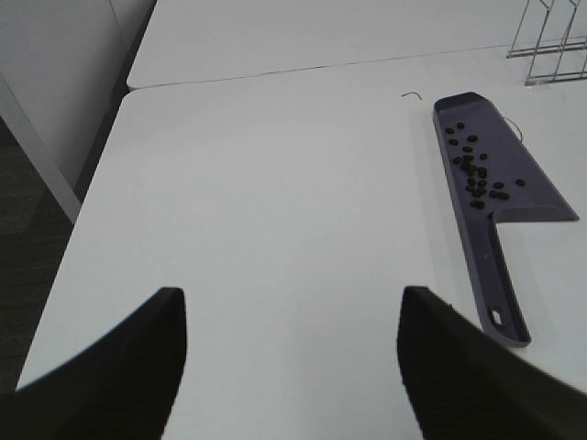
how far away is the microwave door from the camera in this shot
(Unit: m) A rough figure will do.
microwave door not visible

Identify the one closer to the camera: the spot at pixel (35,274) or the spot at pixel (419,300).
the spot at pixel (419,300)

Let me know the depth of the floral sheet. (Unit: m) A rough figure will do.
not visible

